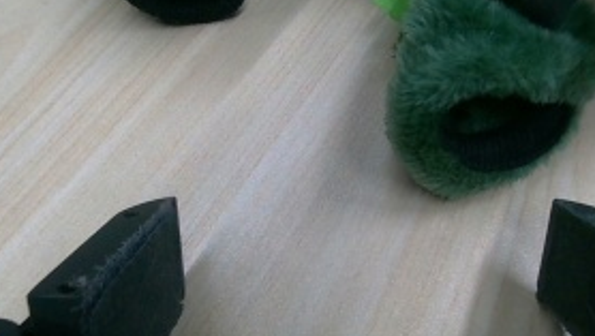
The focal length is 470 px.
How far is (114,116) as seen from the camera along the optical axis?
130mm

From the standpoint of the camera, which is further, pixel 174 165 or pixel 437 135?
pixel 174 165

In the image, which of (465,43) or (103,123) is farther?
(103,123)

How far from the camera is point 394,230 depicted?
0.359 ft

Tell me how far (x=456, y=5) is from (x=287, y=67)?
0.189 ft

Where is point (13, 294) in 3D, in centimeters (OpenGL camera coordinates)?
(-6.3, -2.8, -10.5)

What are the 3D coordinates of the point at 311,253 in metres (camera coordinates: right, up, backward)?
(0.003, -0.020, -0.107)

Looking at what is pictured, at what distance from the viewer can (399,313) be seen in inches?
3.90

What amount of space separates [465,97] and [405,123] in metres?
0.01

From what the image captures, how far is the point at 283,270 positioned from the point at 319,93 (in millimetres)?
53

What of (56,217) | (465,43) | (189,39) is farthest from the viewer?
(189,39)

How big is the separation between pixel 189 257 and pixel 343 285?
3.6 cm

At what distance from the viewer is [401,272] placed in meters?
0.10

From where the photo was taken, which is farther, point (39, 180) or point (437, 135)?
point (39, 180)

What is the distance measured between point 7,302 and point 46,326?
59 millimetres

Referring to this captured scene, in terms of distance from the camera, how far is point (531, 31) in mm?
92

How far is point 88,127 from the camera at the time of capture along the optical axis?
0.423 feet

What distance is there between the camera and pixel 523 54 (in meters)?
0.09

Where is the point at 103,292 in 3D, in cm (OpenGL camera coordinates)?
(-2.6, -1.6, -6.2)

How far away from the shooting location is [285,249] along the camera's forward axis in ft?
0.35

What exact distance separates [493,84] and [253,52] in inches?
2.97

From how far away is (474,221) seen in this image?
0.11 metres

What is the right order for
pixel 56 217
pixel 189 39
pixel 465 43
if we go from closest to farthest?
pixel 465 43
pixel 56 217
pixel 189 39
